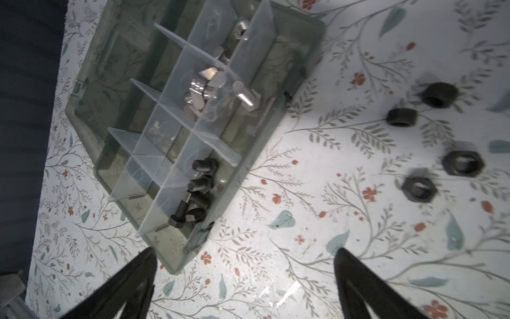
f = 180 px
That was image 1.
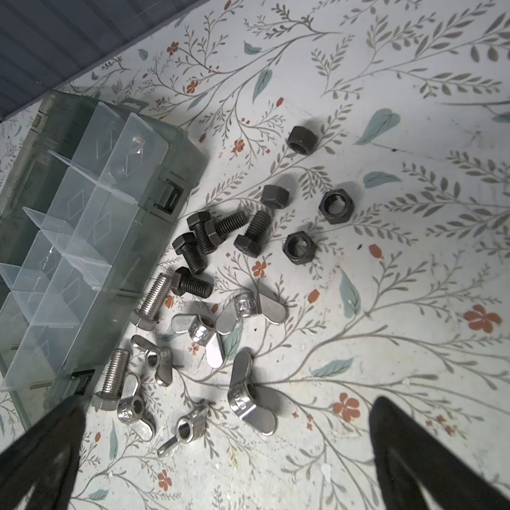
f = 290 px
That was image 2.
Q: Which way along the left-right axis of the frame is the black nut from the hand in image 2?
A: Right
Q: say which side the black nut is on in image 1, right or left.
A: Right
